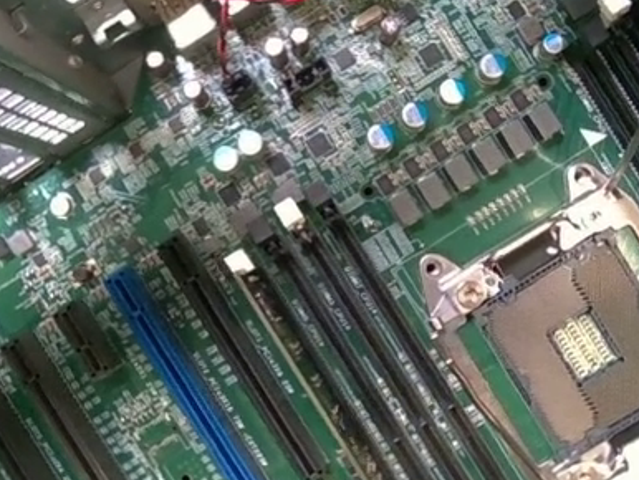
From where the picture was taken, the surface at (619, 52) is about 208 mm away.
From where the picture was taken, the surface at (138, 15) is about 198 mm away.
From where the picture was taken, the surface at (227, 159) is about 208 mm away.
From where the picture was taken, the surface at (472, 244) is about 213 mm away.
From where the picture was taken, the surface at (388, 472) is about 209 mm away.
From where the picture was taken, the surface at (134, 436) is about 217 mm away.
